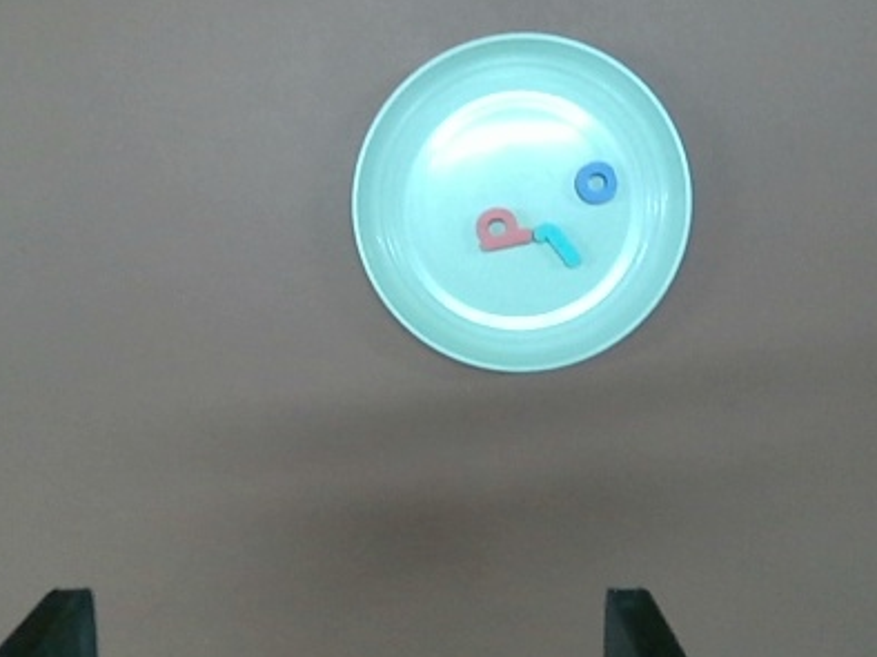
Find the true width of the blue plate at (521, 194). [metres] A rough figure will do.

Probably around 0.20 m.

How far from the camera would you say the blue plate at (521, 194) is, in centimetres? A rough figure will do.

It's about 53 cm away.

